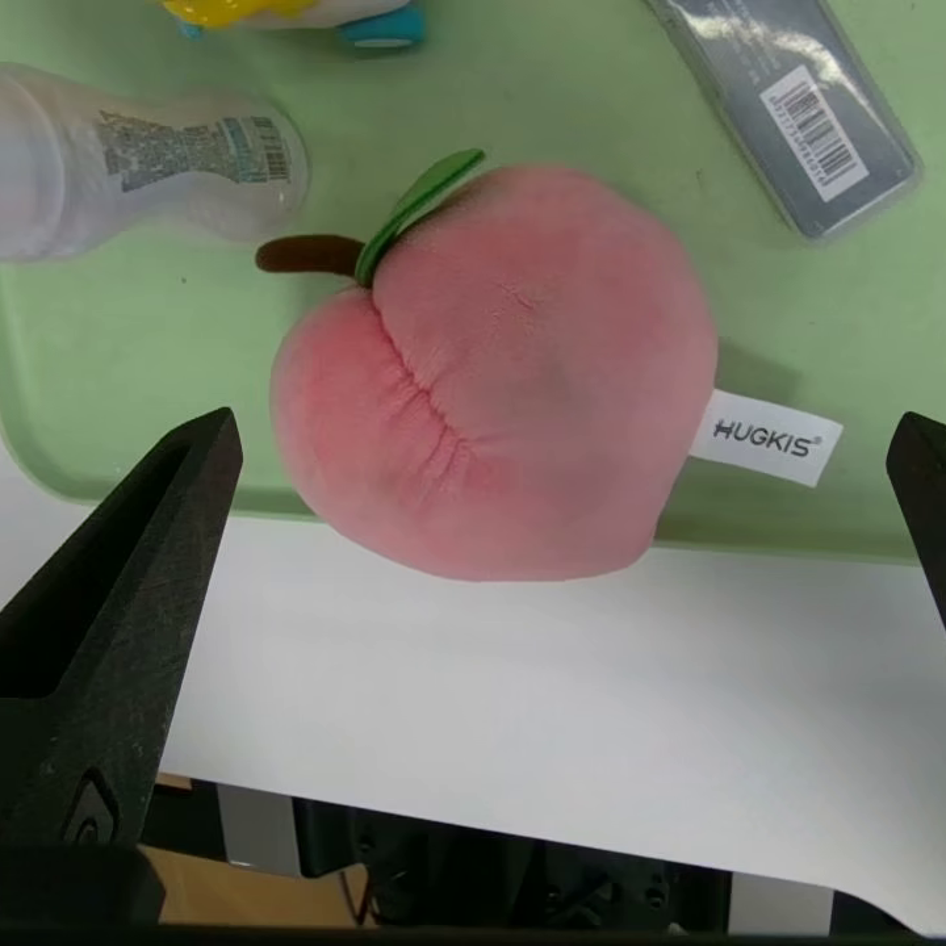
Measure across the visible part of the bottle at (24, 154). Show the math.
Actual size ~ 4.2 cm
Edges: (17, 260), (30, 69)
Apparent size = sqrt((30 - 17)**2 + (260 - 69)**2) = 191 px
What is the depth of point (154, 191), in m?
0.214
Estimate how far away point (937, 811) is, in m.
0.298
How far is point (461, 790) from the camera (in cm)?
35.4
